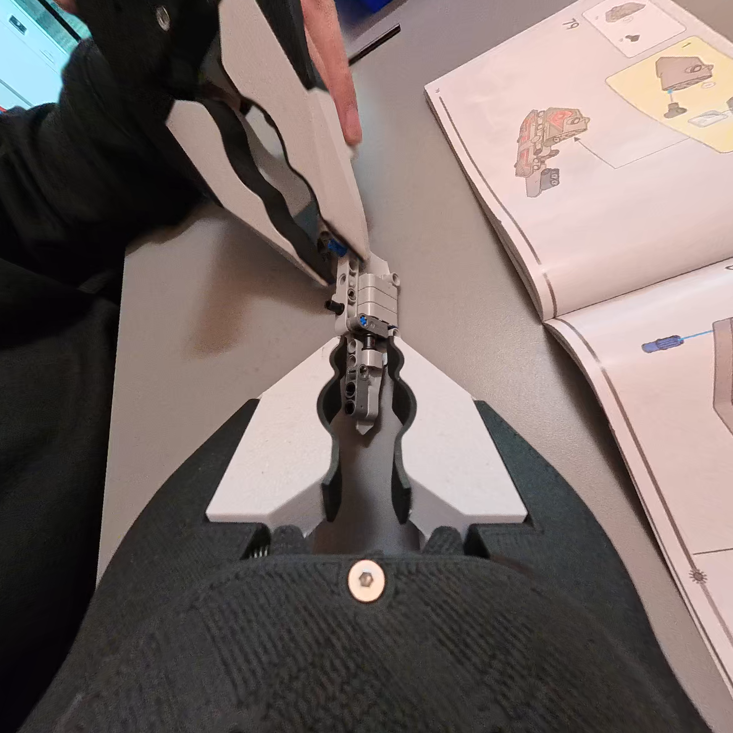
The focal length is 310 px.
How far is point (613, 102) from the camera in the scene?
0.515 ft

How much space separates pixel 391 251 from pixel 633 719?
7.24 inches

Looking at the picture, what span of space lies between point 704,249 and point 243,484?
17.9 centimetres

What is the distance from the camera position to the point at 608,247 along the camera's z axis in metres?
0.13

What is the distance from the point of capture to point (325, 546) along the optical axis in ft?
0.47

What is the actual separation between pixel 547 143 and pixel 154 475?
29.7 centimetres

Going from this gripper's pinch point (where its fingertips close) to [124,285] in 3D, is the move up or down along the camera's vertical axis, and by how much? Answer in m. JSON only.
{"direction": "up", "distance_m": 0.059}

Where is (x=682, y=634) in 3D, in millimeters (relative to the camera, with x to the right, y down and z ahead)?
(97, 82, 94)

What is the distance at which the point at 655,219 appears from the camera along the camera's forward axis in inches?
4.85

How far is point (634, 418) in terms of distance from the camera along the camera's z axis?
0.342 feet

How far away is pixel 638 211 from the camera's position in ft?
0.42

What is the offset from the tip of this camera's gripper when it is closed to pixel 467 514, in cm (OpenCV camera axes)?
(2.1, 4.5, -9.0)

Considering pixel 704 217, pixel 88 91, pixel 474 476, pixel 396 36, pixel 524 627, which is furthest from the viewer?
pixel 396 36

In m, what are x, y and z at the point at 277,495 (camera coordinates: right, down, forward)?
(-0.019, 0.028, 0.067)

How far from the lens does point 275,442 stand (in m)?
0.08

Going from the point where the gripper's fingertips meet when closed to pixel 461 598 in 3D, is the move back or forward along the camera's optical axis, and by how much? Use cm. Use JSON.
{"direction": "back", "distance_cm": 10.5}

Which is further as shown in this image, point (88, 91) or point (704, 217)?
point (88, 91)

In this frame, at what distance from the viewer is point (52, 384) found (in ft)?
0.73

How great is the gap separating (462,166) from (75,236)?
0.33 metres

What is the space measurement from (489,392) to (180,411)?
0.19m

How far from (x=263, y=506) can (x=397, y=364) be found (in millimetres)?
67

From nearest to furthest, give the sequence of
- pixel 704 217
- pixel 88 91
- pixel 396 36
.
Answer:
pixel 704 217 < pixel 88 91 < pixel 396 36

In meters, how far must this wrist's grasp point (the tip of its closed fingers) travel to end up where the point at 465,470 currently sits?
0.09

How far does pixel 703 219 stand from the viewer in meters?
0.12

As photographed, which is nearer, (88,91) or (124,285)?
(88,91)

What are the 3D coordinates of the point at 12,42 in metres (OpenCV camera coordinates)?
(-3.321, -3.038, 2.884)

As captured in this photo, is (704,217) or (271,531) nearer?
(271,531)
